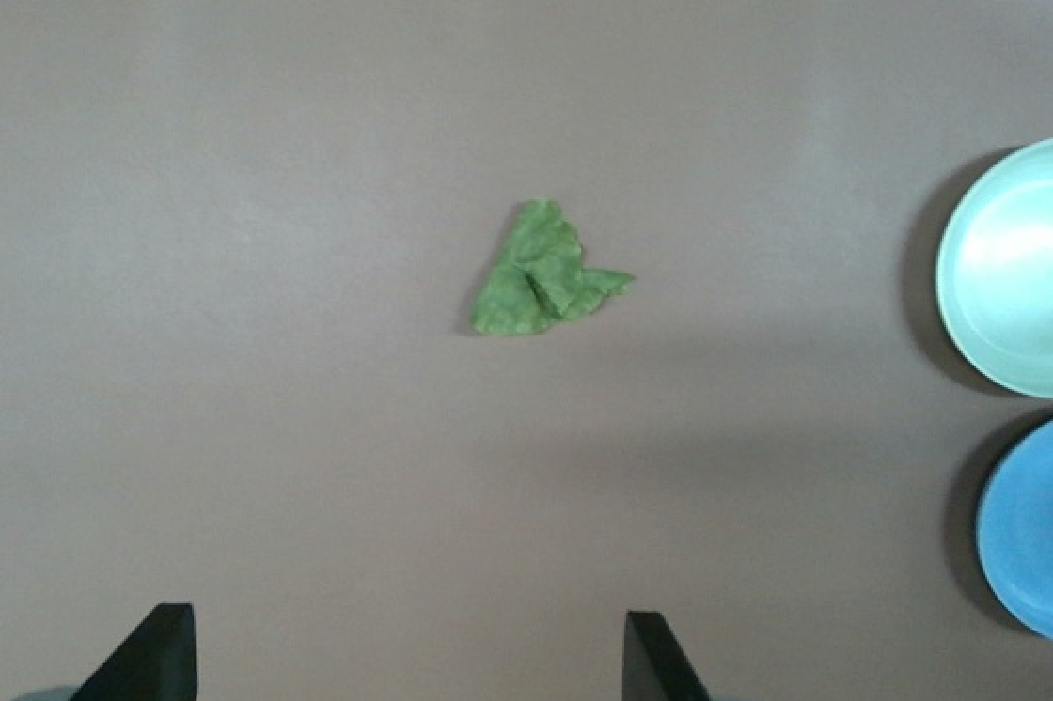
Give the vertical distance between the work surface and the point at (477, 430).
about 0.0 cm
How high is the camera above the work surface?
about 59.2 cm
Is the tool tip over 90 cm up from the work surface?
no
